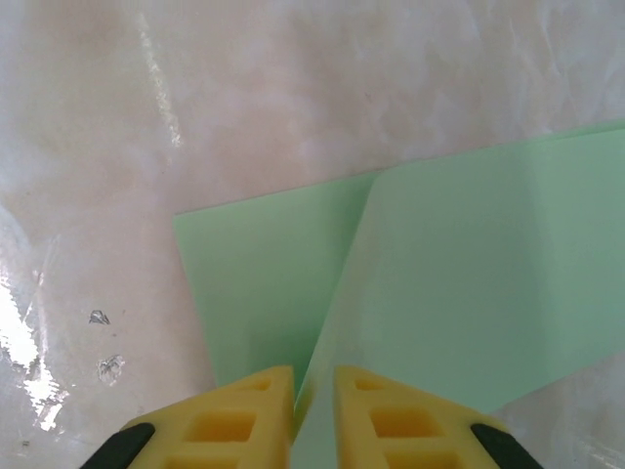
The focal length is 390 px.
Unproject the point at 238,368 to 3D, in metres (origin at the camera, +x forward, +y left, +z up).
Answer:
(0.113, 0.022, -0.038)

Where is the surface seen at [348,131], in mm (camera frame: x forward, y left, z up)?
(114, -10, 32)

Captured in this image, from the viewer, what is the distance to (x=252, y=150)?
10.7 cm

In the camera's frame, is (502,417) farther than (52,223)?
Yes

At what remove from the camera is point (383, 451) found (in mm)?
56

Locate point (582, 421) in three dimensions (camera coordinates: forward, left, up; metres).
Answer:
(0.165, -0.117, -0.080)

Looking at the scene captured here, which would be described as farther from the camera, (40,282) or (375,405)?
(40,282)

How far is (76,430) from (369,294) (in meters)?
0.09

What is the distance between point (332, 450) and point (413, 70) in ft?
0.40

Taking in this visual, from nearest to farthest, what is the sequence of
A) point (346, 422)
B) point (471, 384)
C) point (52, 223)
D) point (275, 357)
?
point (346, 422) < point (52, 223) < point (275, 357) < point (471, 384)

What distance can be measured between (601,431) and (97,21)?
0.792ft

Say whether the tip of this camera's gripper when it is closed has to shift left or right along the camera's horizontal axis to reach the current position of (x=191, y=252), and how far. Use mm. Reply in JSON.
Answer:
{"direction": "left", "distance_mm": 34}

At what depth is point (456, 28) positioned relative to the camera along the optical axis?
0.395ft

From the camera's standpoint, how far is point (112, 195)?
0.321ft

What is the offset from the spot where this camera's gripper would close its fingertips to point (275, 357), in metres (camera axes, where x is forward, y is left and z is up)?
(0.022, 0.012, 0.000)

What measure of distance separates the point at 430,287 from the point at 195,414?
0.09 m

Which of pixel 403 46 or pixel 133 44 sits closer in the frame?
pixel 133 44

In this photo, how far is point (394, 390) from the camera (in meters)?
0.08

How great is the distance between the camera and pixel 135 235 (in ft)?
0.33

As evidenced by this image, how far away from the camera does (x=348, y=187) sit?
0.383 feet

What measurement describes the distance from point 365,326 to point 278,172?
55 mm

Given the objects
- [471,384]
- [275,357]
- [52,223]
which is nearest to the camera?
[52,223]

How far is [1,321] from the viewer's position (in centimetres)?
9.4

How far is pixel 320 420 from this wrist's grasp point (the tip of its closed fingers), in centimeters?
3.5

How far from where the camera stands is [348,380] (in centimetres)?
8.0

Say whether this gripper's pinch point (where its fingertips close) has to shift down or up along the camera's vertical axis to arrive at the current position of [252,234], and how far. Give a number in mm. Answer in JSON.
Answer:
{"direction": "up", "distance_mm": 36}
